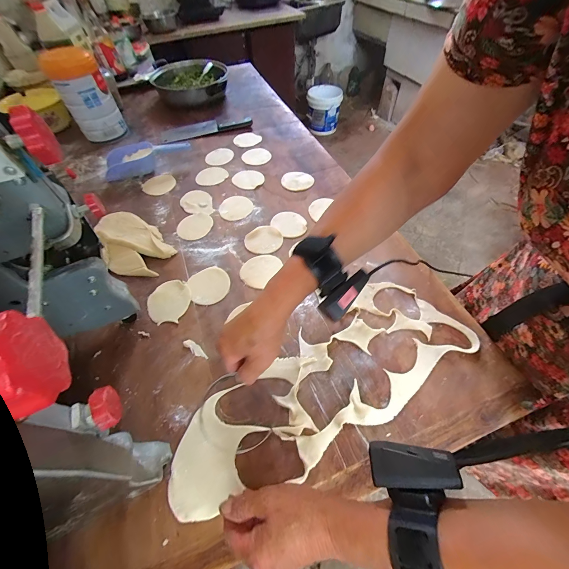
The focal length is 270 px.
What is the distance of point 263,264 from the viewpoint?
540mm

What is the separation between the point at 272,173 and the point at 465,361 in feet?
1.961

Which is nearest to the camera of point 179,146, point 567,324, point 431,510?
point 431,510

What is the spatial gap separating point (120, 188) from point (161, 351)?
49.8 centimetres

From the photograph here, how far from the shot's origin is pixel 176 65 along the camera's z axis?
0.984 metres

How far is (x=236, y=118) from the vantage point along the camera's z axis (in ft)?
2.794

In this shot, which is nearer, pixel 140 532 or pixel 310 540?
pixel 310 540

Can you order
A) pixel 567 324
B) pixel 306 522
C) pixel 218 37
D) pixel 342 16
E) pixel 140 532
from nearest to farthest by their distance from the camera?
pixel 306 522 → pixel 567 324 → pixel 140 532 → pixel 218 37 → pixel 342 16

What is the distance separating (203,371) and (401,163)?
39.0 cm

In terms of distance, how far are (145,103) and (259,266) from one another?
90.1cm

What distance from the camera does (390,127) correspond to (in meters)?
2.025

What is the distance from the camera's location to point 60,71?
2.151 ft

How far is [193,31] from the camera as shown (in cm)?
134.4

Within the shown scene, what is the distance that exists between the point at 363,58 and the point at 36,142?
262.4cm

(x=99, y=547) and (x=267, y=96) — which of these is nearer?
(x=99, y=547)

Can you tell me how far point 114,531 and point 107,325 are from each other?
286 mm

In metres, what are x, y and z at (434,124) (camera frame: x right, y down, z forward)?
(0.138, -0.147, 0.248)

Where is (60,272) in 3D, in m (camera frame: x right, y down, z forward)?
(-0.295, -0.016, 0.355)

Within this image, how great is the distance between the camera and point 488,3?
0.575 ft

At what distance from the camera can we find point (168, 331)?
465mm

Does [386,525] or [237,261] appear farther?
[237,261]

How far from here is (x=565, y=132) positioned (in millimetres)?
187

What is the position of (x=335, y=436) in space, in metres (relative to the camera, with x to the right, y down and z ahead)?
(0.070, 0.208, 0.371)
